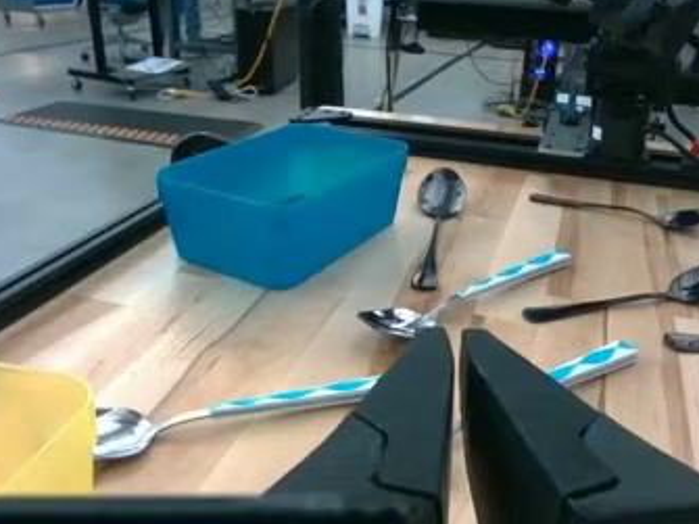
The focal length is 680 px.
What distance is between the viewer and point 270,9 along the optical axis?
14.407 ft

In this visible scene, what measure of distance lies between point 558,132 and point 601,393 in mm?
456

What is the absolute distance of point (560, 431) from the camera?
0.070 meters

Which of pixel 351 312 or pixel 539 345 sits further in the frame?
pixel 351 312

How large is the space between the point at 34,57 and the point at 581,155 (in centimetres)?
525.5

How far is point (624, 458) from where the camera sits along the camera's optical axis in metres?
0.064

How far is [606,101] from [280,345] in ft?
1.510

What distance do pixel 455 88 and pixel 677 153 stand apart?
3.697 m

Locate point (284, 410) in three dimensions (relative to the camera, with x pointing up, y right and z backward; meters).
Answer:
(-0.076, -0.033, -0.356)

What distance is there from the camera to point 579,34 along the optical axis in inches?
38.92

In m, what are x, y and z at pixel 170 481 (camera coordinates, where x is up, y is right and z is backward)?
(-0.100, -0.081, -0.318)

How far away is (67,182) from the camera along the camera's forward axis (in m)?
3.042

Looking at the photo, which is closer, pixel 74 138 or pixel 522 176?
pixel 522 176

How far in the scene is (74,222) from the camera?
269.1 centimetres

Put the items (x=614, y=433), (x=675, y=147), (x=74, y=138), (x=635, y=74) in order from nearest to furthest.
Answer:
(x=614, y=433) < (x=635, y=74) < (x=675, y=147) < (x=74, y=138)

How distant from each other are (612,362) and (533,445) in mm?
346

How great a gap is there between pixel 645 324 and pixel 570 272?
79 mm

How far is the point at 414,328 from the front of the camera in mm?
414

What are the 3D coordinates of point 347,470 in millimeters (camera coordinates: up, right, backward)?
(-19, 0, -63)

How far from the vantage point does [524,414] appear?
0.245 ft

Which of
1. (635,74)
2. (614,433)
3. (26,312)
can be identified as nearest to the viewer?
(614,433)

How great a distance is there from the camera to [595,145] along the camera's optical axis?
704 mm
